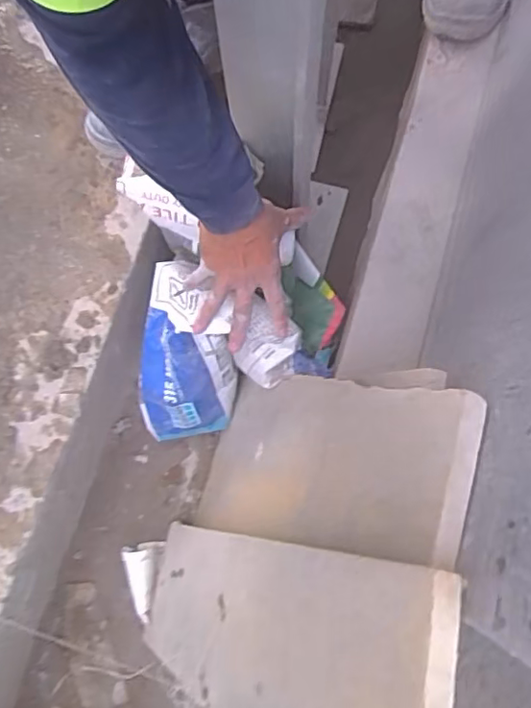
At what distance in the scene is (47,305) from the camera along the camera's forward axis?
75.7 cm

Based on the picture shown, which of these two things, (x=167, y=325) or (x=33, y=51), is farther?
(x=33, y=51)

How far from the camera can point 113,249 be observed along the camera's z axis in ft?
2.554

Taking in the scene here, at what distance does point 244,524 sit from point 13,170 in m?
0.593

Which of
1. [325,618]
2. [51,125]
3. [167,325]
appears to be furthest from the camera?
[51,125]

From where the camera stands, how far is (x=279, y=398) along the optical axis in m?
0.726

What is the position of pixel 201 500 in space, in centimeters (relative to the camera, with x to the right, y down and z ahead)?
(-10.0, 22.2, 88.9)

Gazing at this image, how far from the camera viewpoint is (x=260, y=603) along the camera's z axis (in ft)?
1.785

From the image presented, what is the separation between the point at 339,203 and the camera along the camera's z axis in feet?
3.222

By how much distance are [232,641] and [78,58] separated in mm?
520

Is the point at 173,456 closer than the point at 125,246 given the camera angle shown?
No

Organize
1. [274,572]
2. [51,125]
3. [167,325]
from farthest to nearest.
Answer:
1. [51,125]
2. [167,325]
3. [274,572]

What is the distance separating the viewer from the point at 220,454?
2.906 ft

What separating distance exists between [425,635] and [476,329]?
0.246 meters

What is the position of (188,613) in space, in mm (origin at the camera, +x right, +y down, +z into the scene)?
(-91, 299, 683)

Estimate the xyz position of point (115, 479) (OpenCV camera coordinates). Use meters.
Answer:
(-0.235, 0.193, 0.894)

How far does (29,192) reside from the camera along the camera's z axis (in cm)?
80.0

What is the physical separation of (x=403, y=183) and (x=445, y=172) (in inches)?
2.05

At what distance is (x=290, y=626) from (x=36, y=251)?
0.583 m

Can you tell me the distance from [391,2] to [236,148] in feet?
2.961

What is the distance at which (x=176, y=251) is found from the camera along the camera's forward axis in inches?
34.99

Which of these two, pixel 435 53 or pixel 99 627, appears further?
pixel 99 627

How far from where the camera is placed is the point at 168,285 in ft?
2.331
